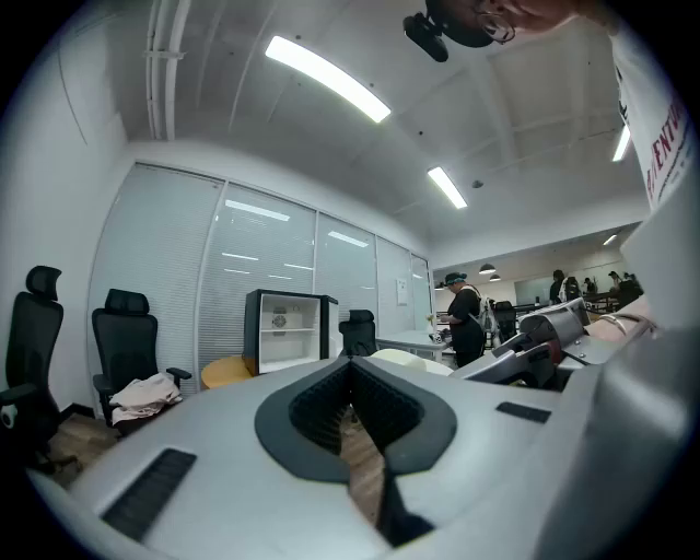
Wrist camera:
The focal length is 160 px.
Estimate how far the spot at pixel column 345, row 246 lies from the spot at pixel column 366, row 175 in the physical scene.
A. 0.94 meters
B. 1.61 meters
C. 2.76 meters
B
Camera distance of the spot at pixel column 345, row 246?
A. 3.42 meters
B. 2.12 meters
B
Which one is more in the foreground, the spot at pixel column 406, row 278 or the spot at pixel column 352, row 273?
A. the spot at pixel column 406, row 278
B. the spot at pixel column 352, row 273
B
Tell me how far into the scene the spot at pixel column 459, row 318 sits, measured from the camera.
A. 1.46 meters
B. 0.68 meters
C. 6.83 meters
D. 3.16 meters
A
